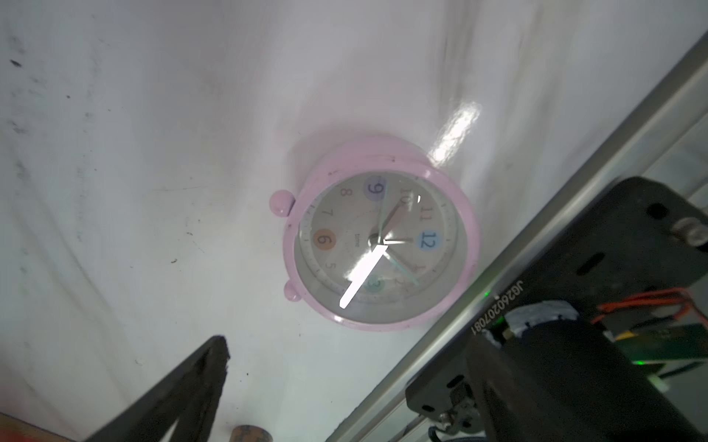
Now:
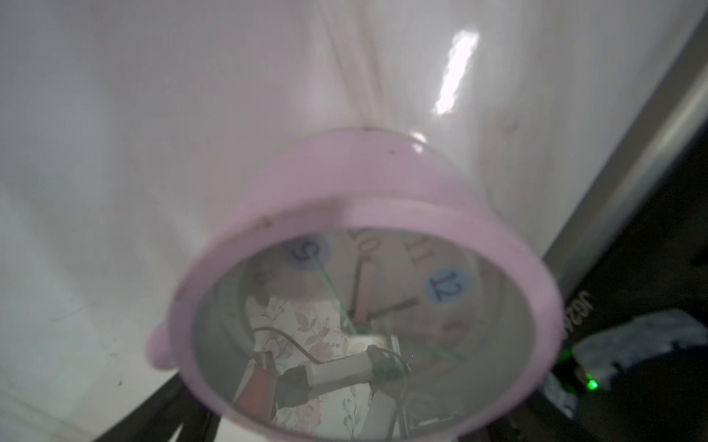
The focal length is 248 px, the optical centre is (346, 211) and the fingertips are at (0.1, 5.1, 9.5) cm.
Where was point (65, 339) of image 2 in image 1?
[158, 207]
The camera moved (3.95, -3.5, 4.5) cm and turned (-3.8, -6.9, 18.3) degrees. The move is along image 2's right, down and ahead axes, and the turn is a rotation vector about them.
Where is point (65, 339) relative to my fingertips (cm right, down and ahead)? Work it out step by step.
Same point in image 1: (158, 207)
Lens distortion: small
Without the rotation = (158, 207) rotated by (3.8, 6.9, -18.3) degrees = (206, 242)
Parallax in x = 206 - 65 = 141 px
Pixels from centre = 206 - 346 = -140 px
Depth = (focal length * move right - pixels from centre * move ahead) / parallax = (248 * 3.95 - (-140) * 4.5) / 141 = (979.6 - (-630)) / 141 = 1609.6 / 141 = 11.4 cm
Right of the camera: about -12.9 cm
Down from the camera: about 5.5 cm
Offset = (right, down, depth) - fingertips = (-12.9, 5.5, 11.4) - (0.1, 5.1, 9.5) = (-13.0, 0.4, 1.9) cm
Is that point where the fingertips would close? no
